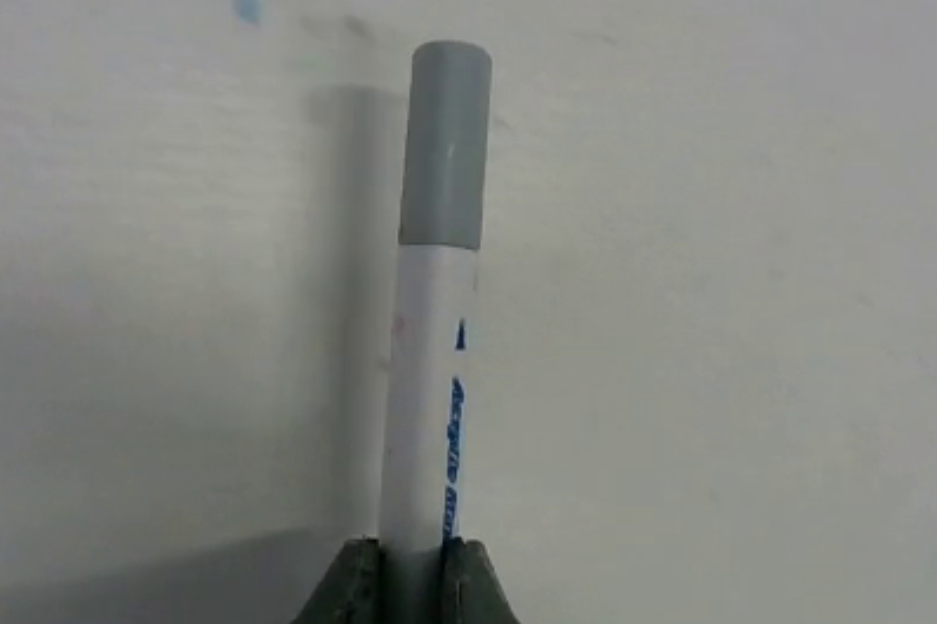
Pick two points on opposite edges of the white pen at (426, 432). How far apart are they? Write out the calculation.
Physical size ≈ 1.2 cm
Opposite edges: (385, 429), (460, 435)
Size in pixels = √((460 − 385)² + (435 − 429)²) = 75 px
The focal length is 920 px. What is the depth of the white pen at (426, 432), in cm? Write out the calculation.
Depth = focal length × physical size / size in pixels = 920 × 1.2 / 75 = 14.7 cm
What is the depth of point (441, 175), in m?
0.136
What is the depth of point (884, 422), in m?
0.223
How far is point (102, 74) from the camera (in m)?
0.140
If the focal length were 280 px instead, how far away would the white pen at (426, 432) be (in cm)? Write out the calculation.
Depth = focal length × physical size / size in pixels = 280 × 1.2 / 75 = 4.5 cm
